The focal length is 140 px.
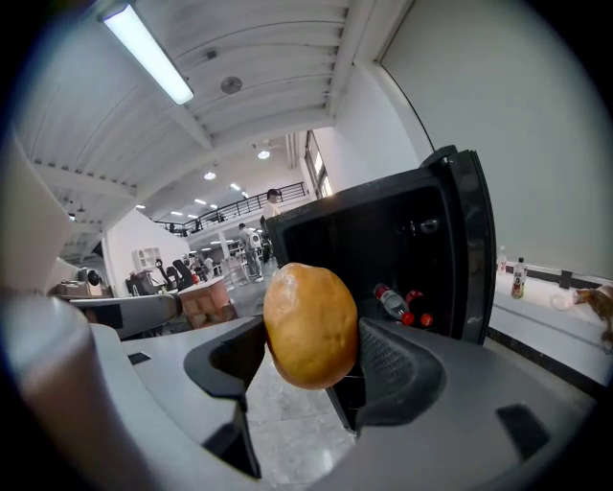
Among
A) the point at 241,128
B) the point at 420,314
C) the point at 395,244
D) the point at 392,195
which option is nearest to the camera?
the point at 392,195

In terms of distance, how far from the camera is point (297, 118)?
195.2cm

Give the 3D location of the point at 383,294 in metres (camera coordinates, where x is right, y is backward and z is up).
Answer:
(0.272, -0.474, -0.172)

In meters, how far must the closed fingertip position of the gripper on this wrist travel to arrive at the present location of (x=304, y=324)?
0.034

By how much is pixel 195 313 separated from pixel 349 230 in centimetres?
256.2

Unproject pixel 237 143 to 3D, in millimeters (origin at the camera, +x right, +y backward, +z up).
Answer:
(-1139, -1927, 1675)

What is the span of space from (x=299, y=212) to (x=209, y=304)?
226.4 centimetres

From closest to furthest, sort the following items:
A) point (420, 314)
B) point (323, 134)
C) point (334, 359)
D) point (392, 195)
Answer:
point (334, 359) < point (392, 195) < point (420, 314) < point (323, 134)

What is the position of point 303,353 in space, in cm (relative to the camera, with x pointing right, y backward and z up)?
(-0.2, -7.0, -5.9)

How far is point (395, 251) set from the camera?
1.702ft

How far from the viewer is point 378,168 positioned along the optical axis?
1.496 metres

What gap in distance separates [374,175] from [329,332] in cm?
200.5

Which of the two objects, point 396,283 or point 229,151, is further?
point 229,151

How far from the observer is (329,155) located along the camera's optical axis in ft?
9.557

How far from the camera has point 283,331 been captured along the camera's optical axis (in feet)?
0.248

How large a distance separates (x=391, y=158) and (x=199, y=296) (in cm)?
297.9

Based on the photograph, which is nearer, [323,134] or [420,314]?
[420,314]

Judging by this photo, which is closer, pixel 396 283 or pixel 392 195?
pixel 392 195

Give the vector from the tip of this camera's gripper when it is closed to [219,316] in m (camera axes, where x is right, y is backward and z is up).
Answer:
(-1.333, -1.797, -1.015)

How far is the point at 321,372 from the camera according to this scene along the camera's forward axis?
6.9cm

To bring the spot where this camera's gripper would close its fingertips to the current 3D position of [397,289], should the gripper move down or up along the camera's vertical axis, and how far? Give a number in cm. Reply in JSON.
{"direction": "down", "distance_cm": 12.2}

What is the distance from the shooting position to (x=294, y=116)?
1.940 metres

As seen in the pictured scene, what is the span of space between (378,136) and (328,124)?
1338mm

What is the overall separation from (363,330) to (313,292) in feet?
0.131

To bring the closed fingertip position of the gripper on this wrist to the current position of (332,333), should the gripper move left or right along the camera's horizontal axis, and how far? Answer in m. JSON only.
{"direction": "right", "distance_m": 0.021}

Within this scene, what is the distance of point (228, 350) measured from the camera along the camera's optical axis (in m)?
0.056

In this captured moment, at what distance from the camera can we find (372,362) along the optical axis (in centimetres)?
6.8
